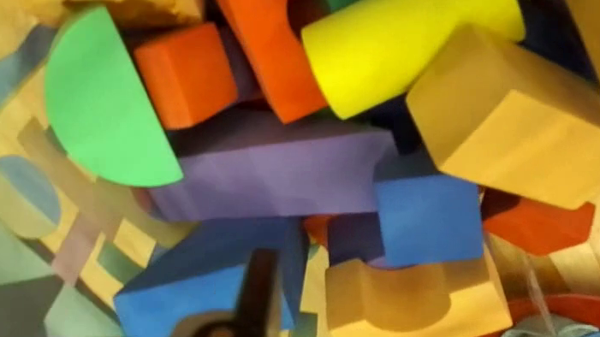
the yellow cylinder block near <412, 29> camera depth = 0.220 m.
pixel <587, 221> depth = 0.261 m.
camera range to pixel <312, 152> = 0.268 m.
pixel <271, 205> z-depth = 0.291 m.
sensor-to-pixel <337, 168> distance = 0.267 m.
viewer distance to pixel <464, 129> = 0.202 m.
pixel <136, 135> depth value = 0.270 m.
